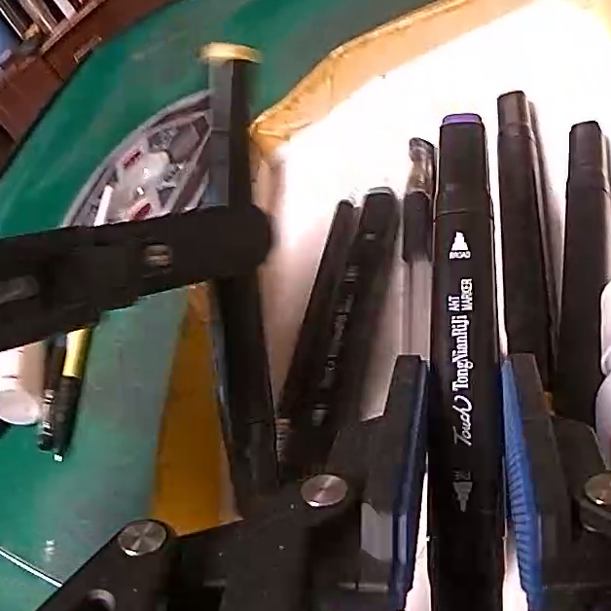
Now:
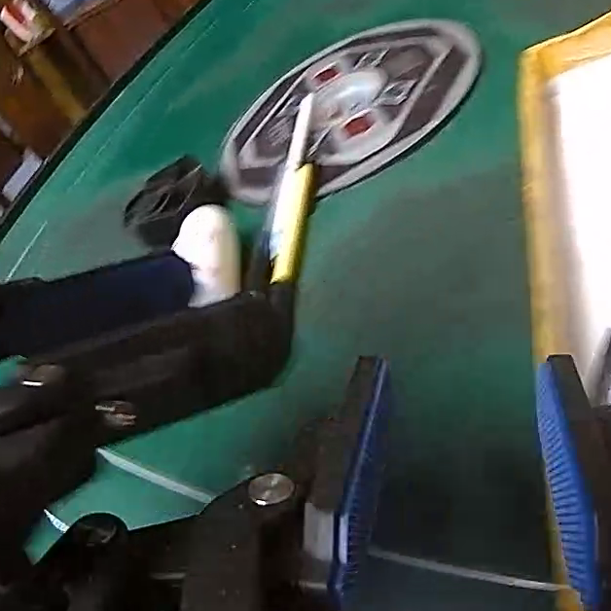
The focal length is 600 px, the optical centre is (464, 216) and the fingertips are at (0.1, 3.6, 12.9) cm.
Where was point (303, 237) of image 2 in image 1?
[90, 334]
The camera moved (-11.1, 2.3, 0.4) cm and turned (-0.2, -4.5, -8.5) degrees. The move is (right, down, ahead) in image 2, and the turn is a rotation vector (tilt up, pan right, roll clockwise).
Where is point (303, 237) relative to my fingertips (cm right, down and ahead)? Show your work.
Match in image 1: (90, 334)
Lens distortion: too large to triangulate
Depth ≈ 29.7 cm
Right of the camera ≈ -8.2 cm
Down from the camera ≈ 1.1 cm
Offset = (right, down, depth) - fingertips = (-8.2, 1.1, 29.7) - (0.1, 3.6, 12.9) = (-8.3, -2.5, 16.8) cm
Is that point where the fingertips would close? no
